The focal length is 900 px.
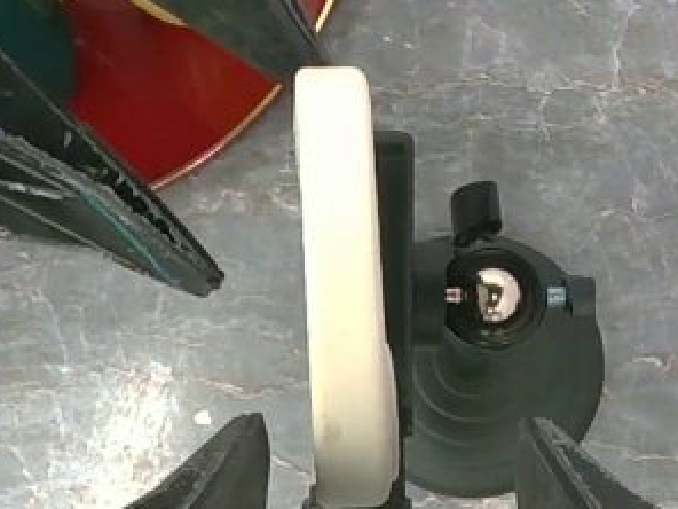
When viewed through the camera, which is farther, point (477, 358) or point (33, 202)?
point (477, 358)

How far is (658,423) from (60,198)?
0.912ft

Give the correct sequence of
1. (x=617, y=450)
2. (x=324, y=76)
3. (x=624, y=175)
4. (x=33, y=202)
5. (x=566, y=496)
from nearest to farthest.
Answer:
(x=566, y=496), (x=324, y=76), (x=33, y=202), (x=617, y=450), (x=624, y=175)

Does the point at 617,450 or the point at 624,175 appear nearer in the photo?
the point at 617,450

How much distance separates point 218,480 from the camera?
4.37 inches

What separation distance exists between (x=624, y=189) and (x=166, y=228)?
263mm

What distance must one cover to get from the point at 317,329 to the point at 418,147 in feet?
0.925

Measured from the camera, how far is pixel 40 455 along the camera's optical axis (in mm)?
394

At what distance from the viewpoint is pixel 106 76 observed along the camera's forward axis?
43.0cm

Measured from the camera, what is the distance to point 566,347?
372 millimetres

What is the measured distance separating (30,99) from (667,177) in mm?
306

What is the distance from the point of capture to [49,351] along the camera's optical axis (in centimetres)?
40.5

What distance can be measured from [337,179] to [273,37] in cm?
9.3

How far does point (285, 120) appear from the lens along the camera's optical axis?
0.420 meters

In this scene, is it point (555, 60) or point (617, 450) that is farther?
point (555, 60)

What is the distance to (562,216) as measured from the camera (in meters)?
0.397

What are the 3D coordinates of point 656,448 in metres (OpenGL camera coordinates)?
(0.135, -0.082, -0.368)

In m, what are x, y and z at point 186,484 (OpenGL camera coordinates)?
(-0.019, -0.029, -0.111)

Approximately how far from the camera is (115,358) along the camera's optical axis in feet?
1.316

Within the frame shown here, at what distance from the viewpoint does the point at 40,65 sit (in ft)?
1.240

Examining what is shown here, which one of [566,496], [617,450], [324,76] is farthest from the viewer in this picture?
[617,450]

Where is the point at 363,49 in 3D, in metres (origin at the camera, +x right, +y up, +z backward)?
(0.012, 0.095, -0.425)

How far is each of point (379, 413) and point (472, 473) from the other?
0.813 feet
